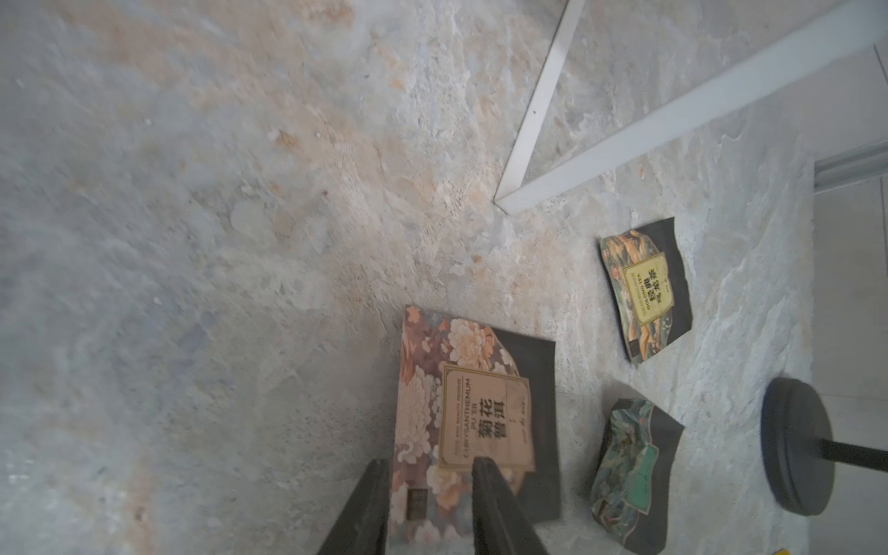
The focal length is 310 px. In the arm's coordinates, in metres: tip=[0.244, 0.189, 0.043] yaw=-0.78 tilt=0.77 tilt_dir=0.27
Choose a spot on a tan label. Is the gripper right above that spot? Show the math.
Tan label: pixel (485, 422)
Spot straight below the gripper: (406, 452)
Error right in the image ≈ 0.037 m
Error up in the image ≈ 0.007 m
Image right, in the arm's axes = (cos(yaw), sin(yaw)) = (cos(-0.78), sin(-0.78)) = (0.711, -0.703)
Image up, in the arm's axes = (-sin(yaw), cos(yaw)) = (0.703, 0.711)
Move = error right * image right + error up * image up = 0.037 * (0.711, -0.703) + 0.007 * (0.703, 0.711) = (0.031, -0.021) m
Target = tip + move = (0.244, 0.189) + (0.031, -0.021) = (0.275, 0.168) m
Length of the move = sqrt(0.031^2 + (-0.021)^2) = 0.037 m
Lined up (within 0.02 m)? 0.037 >= 0.02, so no
